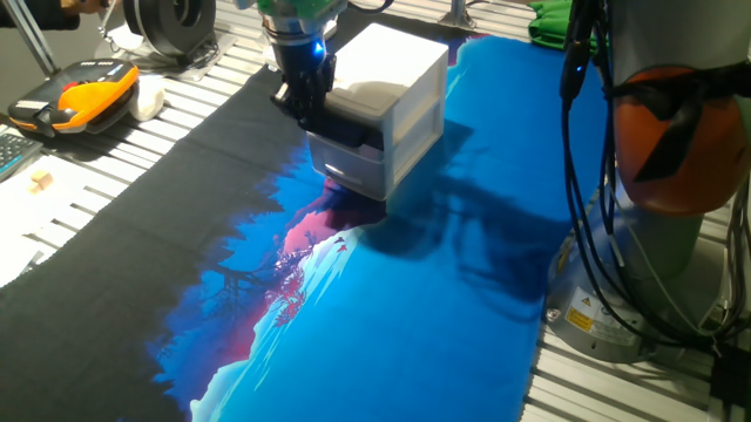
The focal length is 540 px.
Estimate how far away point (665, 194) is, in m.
0.500
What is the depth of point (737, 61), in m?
0.443
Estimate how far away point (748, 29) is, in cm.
43.6
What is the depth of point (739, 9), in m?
0.431
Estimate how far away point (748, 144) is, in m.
0.464
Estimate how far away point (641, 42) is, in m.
0.475
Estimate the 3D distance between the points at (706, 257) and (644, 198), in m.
0.201
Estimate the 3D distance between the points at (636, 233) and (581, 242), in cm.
7.4
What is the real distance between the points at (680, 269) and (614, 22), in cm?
31.4
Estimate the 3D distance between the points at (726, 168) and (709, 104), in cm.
5.9
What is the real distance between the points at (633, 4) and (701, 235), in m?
0.228
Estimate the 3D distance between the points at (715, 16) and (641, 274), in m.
0.322
